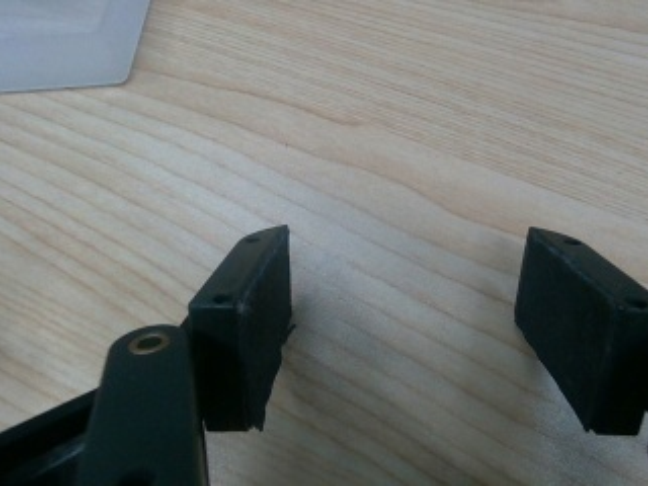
pixel (507,49) depth estimate: 15.2 cm
pixel (624,98) z-depth: 13.6 cm
pixel (580,185) z-depth: 12.1 cm
pixel (600,215) vs pixel (555,322) closest: pixel (555,322)
d(pixel (580,185), pixel (600,215)): 1.1 cm
depth of pixel (578,51): 14.9 cm
